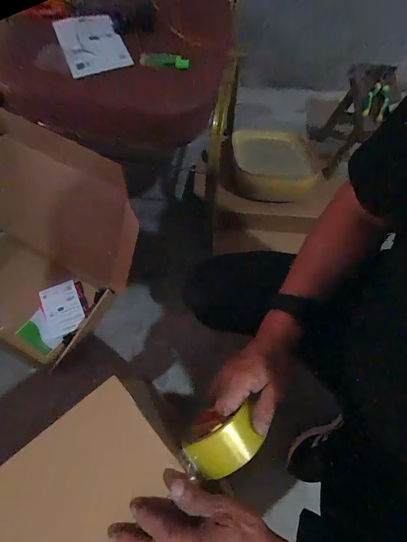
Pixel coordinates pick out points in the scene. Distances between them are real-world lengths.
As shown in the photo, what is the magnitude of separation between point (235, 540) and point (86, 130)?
681 mm

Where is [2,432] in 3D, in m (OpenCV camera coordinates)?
(-0.510, 0.410, 0.632)

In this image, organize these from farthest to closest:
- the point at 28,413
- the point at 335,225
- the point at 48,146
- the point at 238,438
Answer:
the point at 28,413, the point at 48,146, the point at 335,225, the point at 238,438

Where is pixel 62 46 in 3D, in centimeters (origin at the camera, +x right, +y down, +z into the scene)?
(-23.5, -37.1, 48.3)

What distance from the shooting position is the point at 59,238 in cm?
74.7

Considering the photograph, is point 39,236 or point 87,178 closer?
point 87,178

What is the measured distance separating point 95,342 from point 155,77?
613 mm

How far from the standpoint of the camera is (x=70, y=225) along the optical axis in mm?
730

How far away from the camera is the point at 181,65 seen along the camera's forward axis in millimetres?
466

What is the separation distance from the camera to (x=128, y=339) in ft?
2.509

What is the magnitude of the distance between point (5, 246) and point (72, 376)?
392 millimetres

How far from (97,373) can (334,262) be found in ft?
2.155

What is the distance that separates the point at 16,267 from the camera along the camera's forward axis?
749mm

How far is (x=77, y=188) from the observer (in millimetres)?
658

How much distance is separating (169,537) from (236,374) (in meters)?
0.176

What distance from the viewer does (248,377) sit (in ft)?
1.078

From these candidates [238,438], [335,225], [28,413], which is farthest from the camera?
[28,413]

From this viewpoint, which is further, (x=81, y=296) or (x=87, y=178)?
(x=81, y=296)

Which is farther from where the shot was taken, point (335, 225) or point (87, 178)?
point (87, 178)

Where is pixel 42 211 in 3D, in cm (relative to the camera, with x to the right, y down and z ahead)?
(-41.1, -14.8, 69.6)

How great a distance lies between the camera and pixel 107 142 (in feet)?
1.942

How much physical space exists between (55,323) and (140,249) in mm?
320

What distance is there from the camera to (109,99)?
501 millimetres
